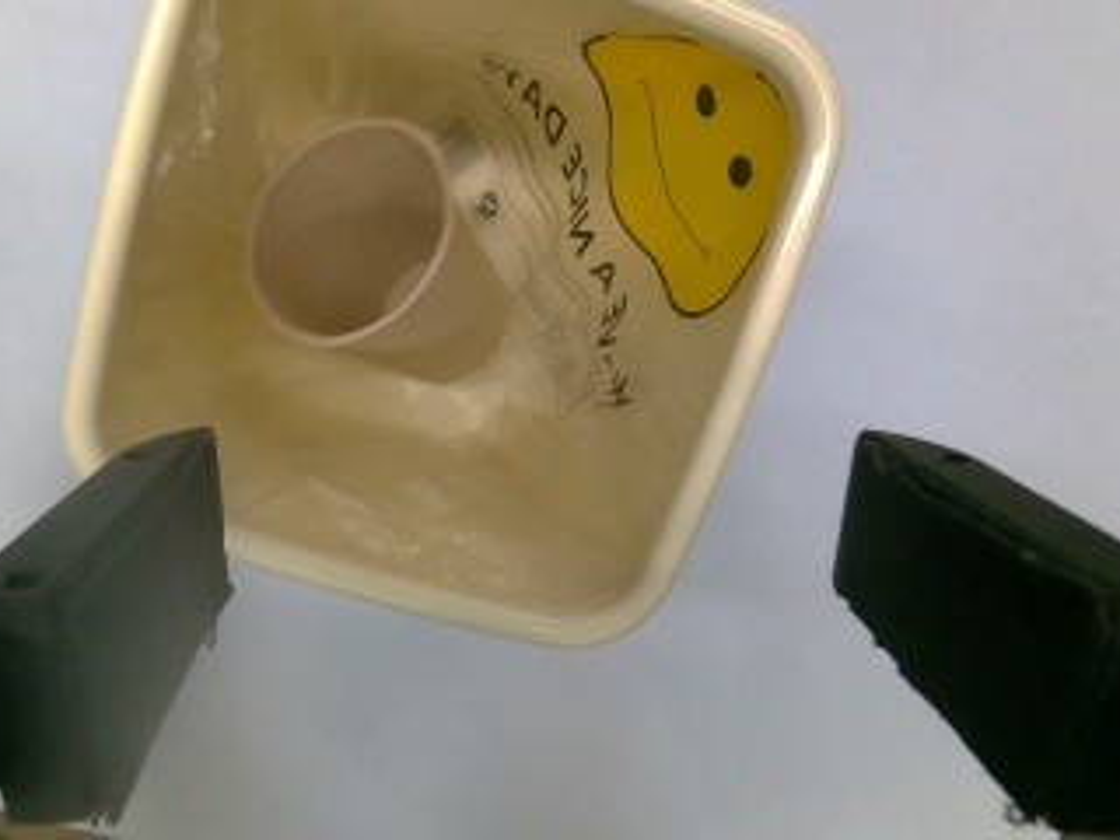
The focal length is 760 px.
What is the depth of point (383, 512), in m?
0.222
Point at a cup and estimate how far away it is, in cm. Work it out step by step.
Location: (376, 285)
Edge pixels: (310, 146), (418, 377)
Size in the image = √((418 − 310)² + (377 − 146)²) = 255 px
True size ≈ 9.8 cm
Distance = focal length × true size ÷ size in the image = 760 × 9.8 ÷ 255 = 29.2 cm
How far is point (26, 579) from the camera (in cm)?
6.3
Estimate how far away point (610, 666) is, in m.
0.356
